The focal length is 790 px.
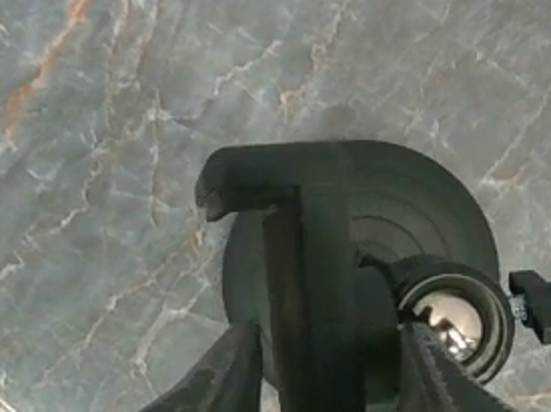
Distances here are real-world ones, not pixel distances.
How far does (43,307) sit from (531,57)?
229mm

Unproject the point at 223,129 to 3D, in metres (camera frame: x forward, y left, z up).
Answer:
(0.325, 0.021, 0.031)

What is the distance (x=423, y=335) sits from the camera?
5.20 inches

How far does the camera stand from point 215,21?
12.75 inches

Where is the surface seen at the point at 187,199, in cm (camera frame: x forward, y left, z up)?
(32.4, 3.5, 0.3)

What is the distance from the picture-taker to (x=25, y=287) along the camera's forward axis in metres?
0.32

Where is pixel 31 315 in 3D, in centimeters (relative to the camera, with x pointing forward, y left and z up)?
(32.1, 9.7, -4.4)

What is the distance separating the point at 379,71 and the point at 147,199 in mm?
110

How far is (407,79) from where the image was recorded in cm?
32.9

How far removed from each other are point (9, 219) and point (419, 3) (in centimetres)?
19.0

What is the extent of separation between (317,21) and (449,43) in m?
0.06

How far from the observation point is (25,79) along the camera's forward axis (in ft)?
1.05

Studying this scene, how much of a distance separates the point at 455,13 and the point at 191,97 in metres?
0.12

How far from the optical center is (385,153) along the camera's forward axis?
0.32 metres

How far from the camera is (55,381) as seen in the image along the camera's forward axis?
1.057 ft

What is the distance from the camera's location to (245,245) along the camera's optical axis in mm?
320

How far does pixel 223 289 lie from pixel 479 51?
0.15m

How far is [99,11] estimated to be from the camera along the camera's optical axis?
0.32 meters
